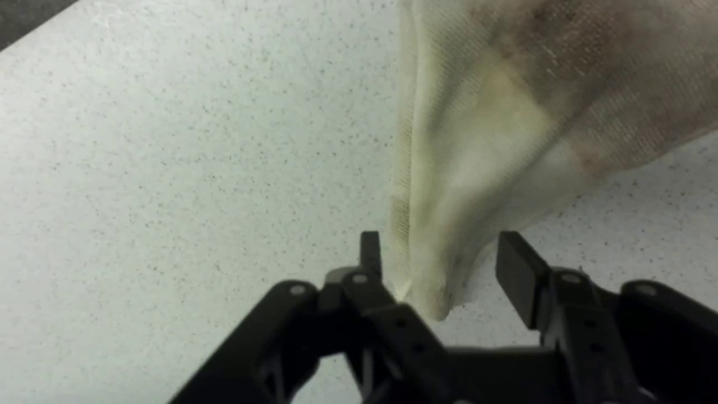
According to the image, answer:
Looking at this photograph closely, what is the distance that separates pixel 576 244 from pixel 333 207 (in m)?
0.145

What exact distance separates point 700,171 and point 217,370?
0.812 ft

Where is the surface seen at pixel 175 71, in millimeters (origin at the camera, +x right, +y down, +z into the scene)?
(-108, -76, 239)

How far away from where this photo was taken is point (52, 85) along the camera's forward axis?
25.9 centimetres

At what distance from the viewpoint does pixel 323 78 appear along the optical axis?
0.225 m

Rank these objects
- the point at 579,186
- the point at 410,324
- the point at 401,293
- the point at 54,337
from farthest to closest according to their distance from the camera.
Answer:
the point at 54,337 > the point at 401,293 > the point at 579,186 > the point at 410,324

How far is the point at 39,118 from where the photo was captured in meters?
0.270

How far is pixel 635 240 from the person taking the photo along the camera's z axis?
9.22 inches

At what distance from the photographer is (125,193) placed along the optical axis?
0.283 meters

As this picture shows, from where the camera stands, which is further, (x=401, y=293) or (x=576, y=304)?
(x=401, y=293)

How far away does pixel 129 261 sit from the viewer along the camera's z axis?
30.4cm

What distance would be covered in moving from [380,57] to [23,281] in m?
0.336

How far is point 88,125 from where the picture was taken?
266 millimetres

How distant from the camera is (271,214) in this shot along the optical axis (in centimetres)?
26.5

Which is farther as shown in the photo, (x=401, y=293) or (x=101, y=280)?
(x=101, y=280)

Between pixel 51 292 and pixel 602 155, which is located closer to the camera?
pixel 602 155

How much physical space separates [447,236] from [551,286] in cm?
11.5

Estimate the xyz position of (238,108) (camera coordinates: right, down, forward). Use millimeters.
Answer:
(-72, -55, 240)

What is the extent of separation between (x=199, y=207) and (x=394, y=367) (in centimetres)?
22.2

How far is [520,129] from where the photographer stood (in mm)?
207

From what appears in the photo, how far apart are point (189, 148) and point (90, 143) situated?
0.074 meters

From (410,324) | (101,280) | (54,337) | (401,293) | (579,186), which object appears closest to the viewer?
(410,324)

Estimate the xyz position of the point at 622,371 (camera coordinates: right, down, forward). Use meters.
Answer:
(0.051, 0.033, 0.080)
